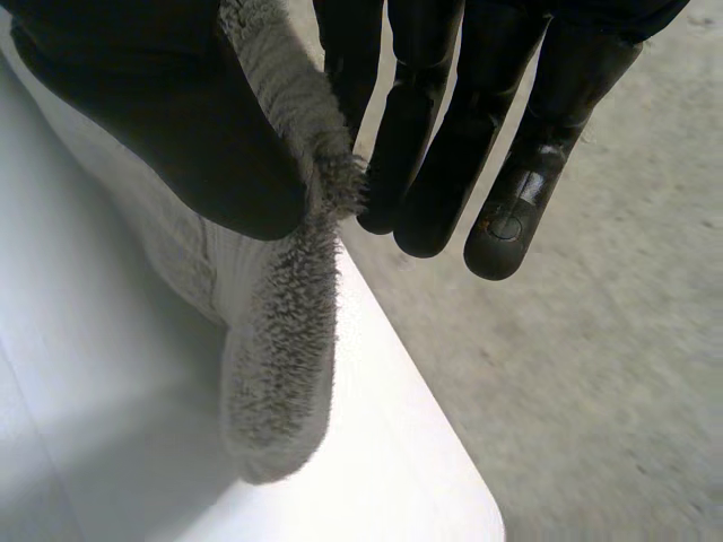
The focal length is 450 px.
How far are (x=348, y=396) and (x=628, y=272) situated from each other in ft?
1.339

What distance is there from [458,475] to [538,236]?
0.363 m

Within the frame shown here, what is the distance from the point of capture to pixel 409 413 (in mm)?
624

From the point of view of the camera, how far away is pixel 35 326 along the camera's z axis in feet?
0.948

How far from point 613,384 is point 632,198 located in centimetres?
25.5

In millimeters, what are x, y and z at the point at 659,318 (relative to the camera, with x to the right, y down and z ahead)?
(398, 68, 582)

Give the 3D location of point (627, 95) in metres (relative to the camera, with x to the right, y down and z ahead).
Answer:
(0.356, -0.227, 0.582)

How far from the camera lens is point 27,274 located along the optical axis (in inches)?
11.97

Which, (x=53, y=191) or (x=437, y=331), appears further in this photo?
(x=437, y=331)

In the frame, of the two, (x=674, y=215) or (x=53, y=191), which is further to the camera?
(x=674, y=215)

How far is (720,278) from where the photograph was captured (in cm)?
55.1

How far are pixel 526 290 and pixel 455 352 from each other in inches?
5.77

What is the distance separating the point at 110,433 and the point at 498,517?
23.63 inches

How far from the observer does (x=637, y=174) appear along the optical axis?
0.583 metres

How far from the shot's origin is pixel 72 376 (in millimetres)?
288

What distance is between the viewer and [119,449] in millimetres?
286

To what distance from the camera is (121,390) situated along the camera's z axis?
30.8 cm

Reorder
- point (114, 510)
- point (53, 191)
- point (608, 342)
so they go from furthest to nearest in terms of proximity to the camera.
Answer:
point (608, 342) → point (53, 191) → point (114, 510)

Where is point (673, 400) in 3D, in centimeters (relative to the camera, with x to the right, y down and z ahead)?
(41.6, 17.5, 58.0)

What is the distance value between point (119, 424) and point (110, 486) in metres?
0.039

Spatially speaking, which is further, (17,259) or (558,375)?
(558,375)

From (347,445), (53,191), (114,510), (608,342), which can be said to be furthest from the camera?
(608,342)

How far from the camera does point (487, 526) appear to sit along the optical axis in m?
0.625
